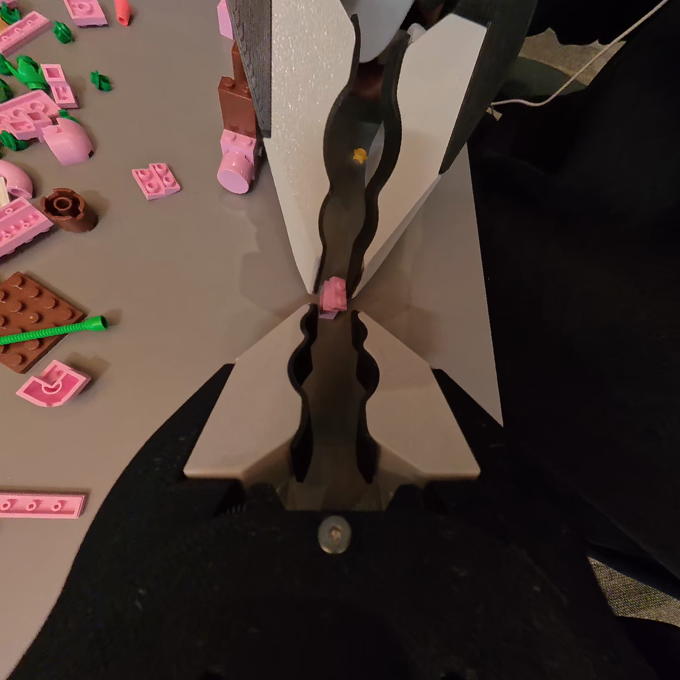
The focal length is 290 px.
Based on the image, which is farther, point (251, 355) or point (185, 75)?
point (185, 75)

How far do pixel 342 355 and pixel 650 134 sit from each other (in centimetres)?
18.1

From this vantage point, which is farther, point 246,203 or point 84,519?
point 246,203

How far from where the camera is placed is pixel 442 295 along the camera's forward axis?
0.576 feet

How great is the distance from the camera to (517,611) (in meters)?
0.042

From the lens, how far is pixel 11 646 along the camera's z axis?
9.9 cm

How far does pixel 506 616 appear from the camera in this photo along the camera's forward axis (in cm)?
4.1

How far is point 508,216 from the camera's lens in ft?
0.617

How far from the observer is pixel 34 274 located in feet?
0.416

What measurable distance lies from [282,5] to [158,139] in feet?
0.370

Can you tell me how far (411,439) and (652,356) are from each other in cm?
13.9

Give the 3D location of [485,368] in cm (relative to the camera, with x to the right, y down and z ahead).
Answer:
(8.7, 1.7, 17.0)

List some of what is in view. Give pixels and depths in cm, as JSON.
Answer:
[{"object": "grey table", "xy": [184, 276], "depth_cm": 14.2}, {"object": "brown plate", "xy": [33, 320], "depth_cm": 11.9}, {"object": "green rod", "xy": [55, 331], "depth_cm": 11.7}, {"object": "brown round brick", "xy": [68, 213], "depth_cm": 12.8}, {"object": "small pink brick", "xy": [333, 296], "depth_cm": 13.9}]

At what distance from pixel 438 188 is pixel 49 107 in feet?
0.718

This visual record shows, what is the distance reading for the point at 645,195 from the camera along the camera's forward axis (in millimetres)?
137

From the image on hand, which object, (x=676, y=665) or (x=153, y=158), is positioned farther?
(x=676, y=665)

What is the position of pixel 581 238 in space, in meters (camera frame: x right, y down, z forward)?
(0.132, -0.055, 0.156)

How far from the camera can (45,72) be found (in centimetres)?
13.8
